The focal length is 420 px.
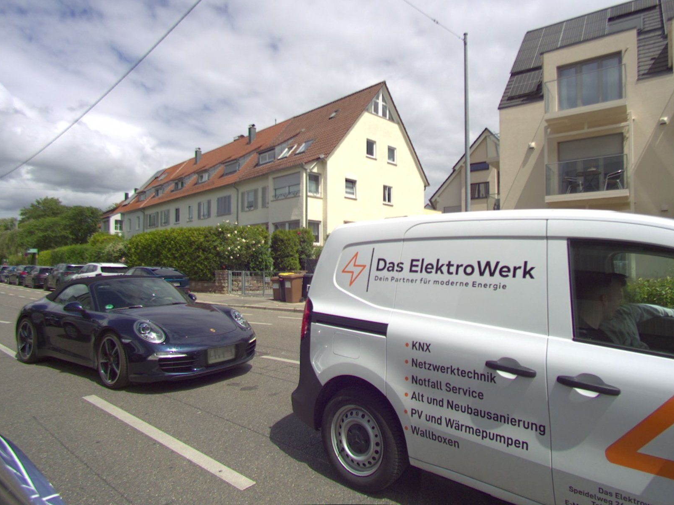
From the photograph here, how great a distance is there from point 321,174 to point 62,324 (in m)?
21.5

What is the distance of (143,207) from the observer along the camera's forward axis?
4676cm

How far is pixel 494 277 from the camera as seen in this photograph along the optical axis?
2.27 m

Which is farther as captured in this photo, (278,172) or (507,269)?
(278,172)

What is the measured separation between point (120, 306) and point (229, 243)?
13.4 m

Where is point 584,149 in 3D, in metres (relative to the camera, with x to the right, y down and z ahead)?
(8.79, -3.55, 14.66)

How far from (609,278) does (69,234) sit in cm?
5461

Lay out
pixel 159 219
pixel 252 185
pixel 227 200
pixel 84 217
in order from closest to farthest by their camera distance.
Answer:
pixel 252 185, pixel 227 200, pixel 159 219, pixel 84 217

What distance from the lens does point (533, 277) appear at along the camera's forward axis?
215cm

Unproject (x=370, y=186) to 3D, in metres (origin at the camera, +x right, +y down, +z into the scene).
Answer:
(2.33, -4.43, 28.88)

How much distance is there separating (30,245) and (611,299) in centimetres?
5852

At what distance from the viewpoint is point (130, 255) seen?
87.0 feet

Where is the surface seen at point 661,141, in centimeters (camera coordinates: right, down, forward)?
(1042, -347, 1317)

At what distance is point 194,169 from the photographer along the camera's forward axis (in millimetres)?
46485

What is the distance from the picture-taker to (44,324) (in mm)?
6074

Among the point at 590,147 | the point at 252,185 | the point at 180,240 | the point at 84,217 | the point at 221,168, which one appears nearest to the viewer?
the point at 590,147

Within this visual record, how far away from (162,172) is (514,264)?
2338 inches

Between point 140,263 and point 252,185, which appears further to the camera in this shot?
point 252,185

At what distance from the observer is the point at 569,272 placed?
204cm

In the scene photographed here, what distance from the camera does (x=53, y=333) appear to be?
5.99 meters

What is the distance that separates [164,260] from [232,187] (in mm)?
12163

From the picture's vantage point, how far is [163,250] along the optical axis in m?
23.5

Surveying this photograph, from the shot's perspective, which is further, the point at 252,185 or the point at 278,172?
the point at 252,185
